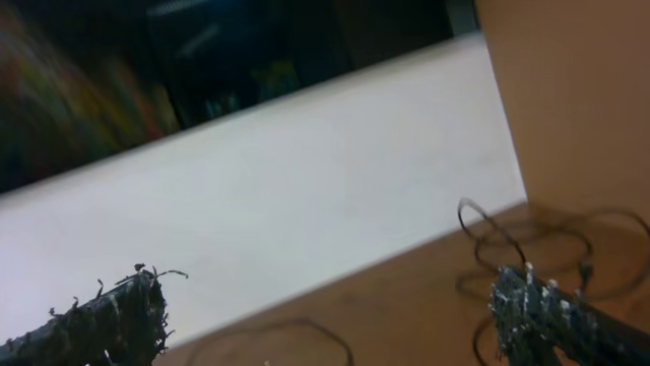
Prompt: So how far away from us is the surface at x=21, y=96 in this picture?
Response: 60cm

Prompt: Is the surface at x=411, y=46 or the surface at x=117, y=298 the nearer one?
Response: the surface at x=117, y=298

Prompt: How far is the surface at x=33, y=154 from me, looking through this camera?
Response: 61cm

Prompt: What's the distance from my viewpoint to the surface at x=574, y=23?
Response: 48cm

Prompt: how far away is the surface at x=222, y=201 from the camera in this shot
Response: 63cm

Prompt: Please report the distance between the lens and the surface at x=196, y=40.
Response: 63cm

